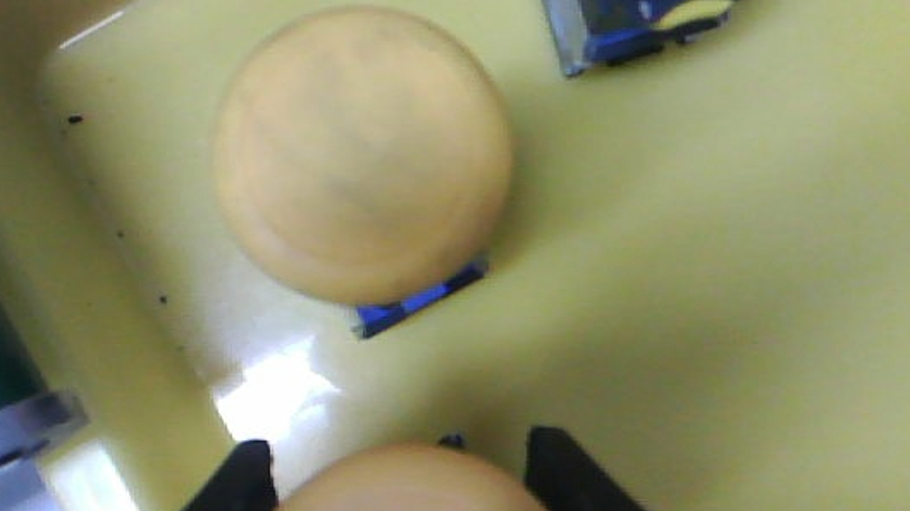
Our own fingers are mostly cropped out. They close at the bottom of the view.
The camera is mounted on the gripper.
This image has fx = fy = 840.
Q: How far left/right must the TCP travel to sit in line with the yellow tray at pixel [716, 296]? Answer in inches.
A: Right by 2.5 in
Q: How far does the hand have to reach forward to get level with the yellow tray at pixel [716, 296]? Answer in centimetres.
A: Around 6.8 cm
